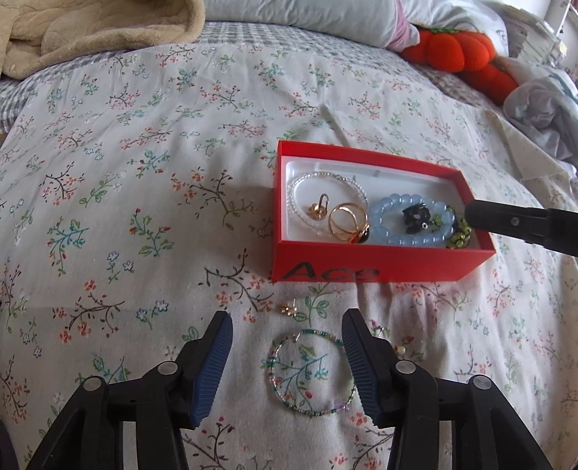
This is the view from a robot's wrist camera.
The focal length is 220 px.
**Is it pixel 280,329 or pixel 92,170 that's farther from the camera?**
pixel 92,170

**Work out how far pixel 281,163 is from the camera's viewpoint.**
20.1 centimetres

**What is the depth value of pixel 309,107?**
35.2 centimetres

**Please verify whether the lens is less than 10 centimetres from pixel 288,412.**
no

**Which is at a greater distance from the camera, pixel 227,231 or pixel 346,409?**
pixel 227,231

